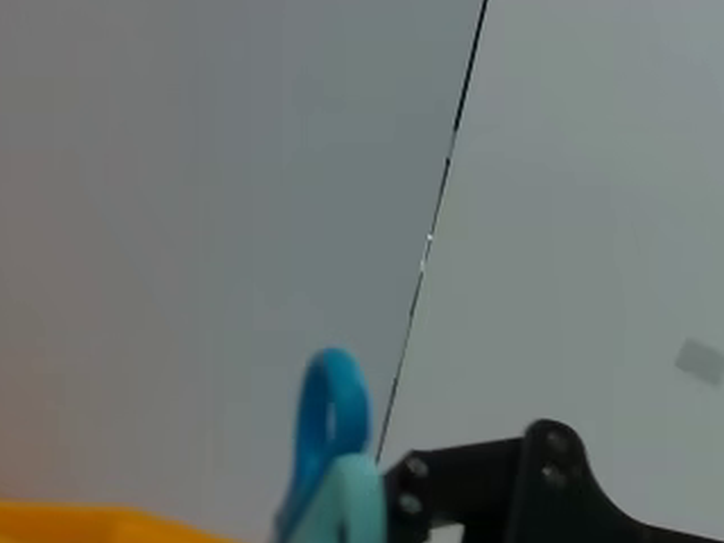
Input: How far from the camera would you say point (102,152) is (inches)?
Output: 25.3 in
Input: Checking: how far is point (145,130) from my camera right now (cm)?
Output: 66.4 cm
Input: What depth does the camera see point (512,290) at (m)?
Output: 0.884 m
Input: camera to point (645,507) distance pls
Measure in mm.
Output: 824 mm
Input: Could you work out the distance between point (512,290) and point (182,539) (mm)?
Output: 338 mm
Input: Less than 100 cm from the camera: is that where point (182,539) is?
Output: Yes
